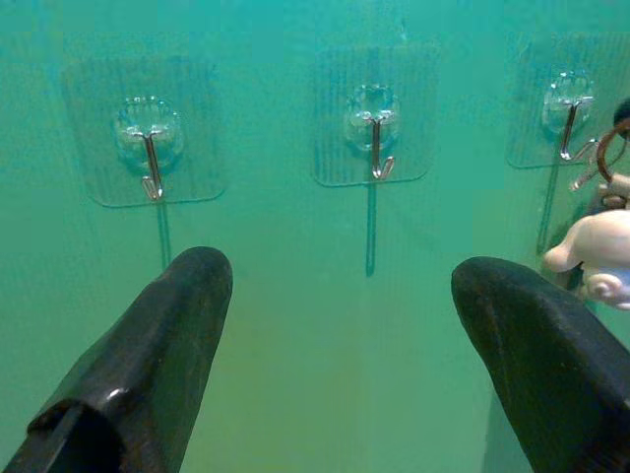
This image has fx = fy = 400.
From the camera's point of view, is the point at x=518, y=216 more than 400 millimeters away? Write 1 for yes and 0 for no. 0
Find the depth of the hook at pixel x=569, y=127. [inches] 7.1 inches
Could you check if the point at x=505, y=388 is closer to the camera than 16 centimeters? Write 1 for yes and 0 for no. 1
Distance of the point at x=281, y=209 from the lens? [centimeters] 17.2 centimeters
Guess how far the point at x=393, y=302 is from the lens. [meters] 0.203 meters
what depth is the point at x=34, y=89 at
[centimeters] 13.6 centimeters
